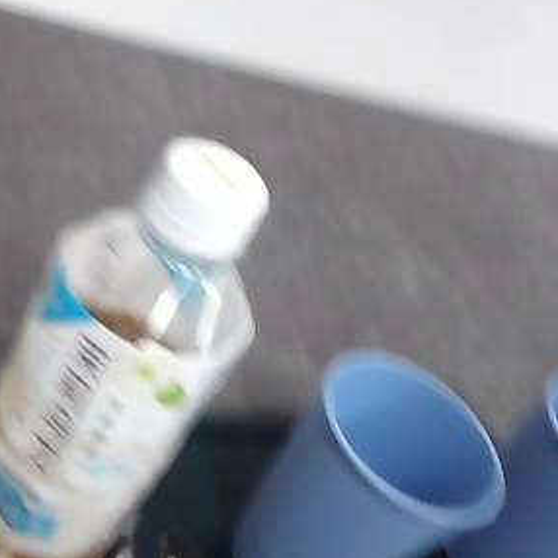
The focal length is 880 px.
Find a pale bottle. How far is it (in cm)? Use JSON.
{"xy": [100, 393], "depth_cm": 26.4}
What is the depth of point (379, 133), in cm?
82.4
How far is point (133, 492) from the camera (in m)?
0.309
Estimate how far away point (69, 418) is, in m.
0.274
